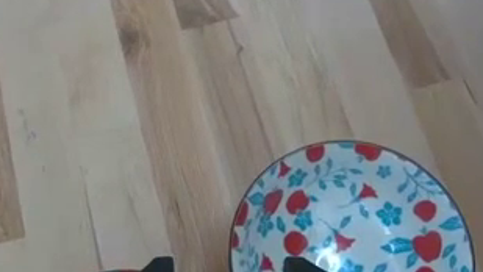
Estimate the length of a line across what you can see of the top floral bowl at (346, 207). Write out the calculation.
Physical size ≈ 11.8 cm
Opposite edges: (231, 261), (466, 229)
Apparent size = √((466 - 231)² + (261 - 229)²) = 237 px
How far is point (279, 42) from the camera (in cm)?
34.7
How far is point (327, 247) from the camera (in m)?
0.299
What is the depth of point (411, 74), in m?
0.335
